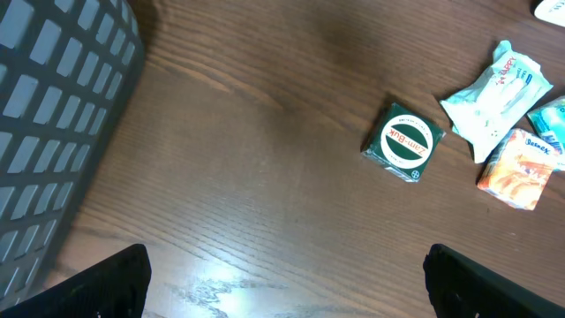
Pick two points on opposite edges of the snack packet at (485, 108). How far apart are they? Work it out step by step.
Physical size ≈ 11.7 cm
Endpoints: (458, 135), (533, 61)
Size in pixels = √((533 − 458)² + (135 − 61)²) = 105 px
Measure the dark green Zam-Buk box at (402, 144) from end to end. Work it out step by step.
Physical size ≈ 6.4 cm
Endpoints: (388, 169), (419, 117)
Size in pixels = √((419 − 388)² + (169 − 117)²) = 61 px
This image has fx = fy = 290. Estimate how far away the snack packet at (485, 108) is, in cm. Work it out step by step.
Depth = focal length × physical size / size in pixels = 290 × 11.7 / 105 = 32.3 cm
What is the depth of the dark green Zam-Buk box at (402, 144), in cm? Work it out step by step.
Depth = focal length × physical size / size in pixels = 290 × 6.4 / 61 = 30.4 cm
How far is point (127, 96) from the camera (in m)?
0.310
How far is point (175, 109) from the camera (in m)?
0.317
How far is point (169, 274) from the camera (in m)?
0.304
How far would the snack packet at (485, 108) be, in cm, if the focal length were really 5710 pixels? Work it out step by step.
Depth = focal length × physical size / size in pixels = 5710 × 11.7 / 105 = 636.3 cm
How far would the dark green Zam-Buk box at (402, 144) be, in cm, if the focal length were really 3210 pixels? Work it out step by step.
Depth = focal length × physical size / size in pixels = 3210 × 6.4 / 61 = 336.8 cm
